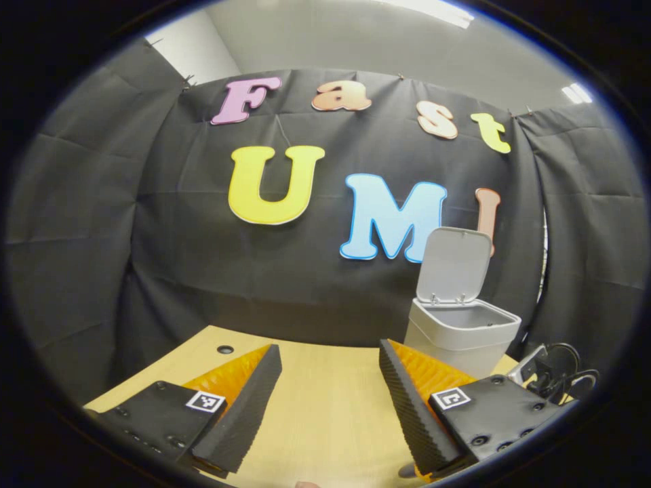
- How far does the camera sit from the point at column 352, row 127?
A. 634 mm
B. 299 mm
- A
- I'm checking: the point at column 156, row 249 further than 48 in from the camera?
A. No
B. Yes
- A
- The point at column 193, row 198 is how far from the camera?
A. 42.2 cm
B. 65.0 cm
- B
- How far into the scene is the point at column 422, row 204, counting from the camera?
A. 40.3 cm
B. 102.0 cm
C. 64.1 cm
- C
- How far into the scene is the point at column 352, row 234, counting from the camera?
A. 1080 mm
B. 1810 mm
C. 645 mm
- C
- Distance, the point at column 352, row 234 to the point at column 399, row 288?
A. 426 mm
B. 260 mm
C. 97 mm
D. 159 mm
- B
